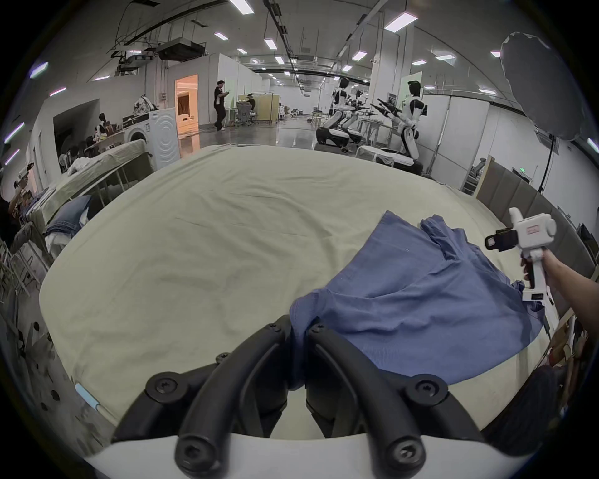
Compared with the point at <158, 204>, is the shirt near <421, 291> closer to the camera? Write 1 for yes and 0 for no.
1
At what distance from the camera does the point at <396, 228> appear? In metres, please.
0.363m
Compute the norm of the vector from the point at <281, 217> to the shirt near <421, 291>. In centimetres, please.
28.2cm
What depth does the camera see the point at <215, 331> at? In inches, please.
6.8in
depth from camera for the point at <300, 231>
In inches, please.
12.9in
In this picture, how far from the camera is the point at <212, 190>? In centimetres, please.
43.2cm
